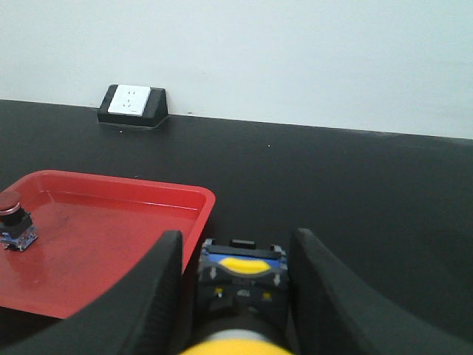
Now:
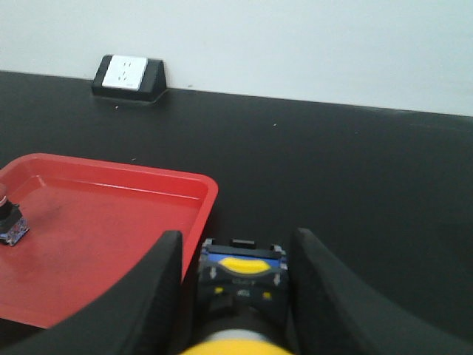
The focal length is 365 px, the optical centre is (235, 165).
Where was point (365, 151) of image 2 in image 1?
[353, 168]
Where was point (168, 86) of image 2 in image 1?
[170, 112]
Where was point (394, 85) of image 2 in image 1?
[379, 109]
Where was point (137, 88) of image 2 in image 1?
[140, 114]
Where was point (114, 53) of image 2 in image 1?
[119, 83]
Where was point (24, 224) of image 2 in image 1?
[33, 232]
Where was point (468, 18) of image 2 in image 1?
[443, 48]
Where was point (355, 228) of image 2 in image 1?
[344, 234]
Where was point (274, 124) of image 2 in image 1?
[269, 145]
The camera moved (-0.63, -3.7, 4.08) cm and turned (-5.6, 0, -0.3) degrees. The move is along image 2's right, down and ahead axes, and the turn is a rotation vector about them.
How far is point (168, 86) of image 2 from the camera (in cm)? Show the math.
Match in image 1: (170, 112)
Lens distortion: small
With the camera's turn undone = (170, 112) rotated by (5.6, 0, 0.3) degrees = (169, 75)
Parallax in y = 75 - 86 = -11 px
Pixels from centre = 75 - 165 = -90 px
Depth = (focal length * move down - pixels from centre * move ahead) / parallax = (365 * (-3.7) - (-90) * 4.08) / (-11) = (-1350.5 - (-367.2)) / (-11) = -983.3 / (-11) = 89.4 cm
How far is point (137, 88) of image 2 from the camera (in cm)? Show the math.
Match in image 1: (140, 114)
Lens distortion: small
With the camera's turn undone = (140, 114) rotated by (5.6, 0, 0.3) degrees = (139, 76)
Parallax in y = 76 - 88 = -12 px
Pixels from centre = 76 - 165 = -89 px
Depth = (focal length * move down - pixels from centre * move ahead) / parallax = (365 * (-3.7) - (-89) * 4.08) / (-12) = (-1350.5 - (-363.12)) / (-12) = -987.38 / (-12) = 82.3 cm
